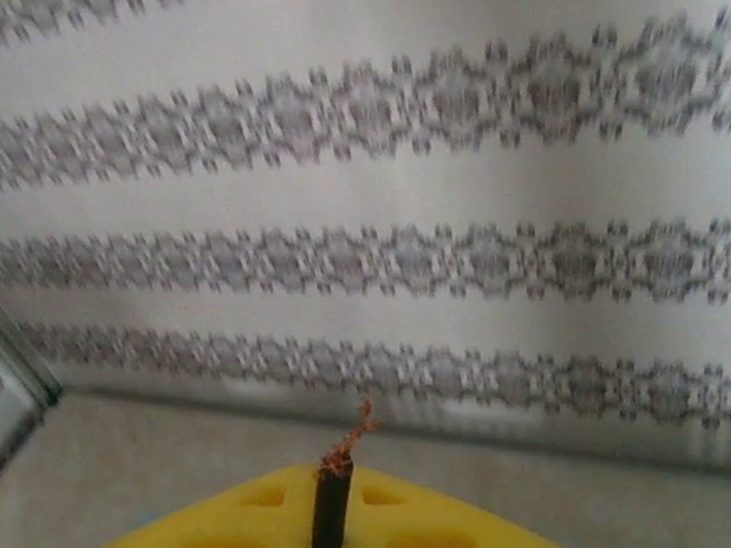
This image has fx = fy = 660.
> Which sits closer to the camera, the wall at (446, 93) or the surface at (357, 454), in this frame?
wall at (446, 93)
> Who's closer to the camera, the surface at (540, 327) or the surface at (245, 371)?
surface at (540, 327)
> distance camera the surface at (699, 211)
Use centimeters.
42.3
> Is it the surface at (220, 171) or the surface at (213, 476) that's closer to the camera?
surface at (220, 171)
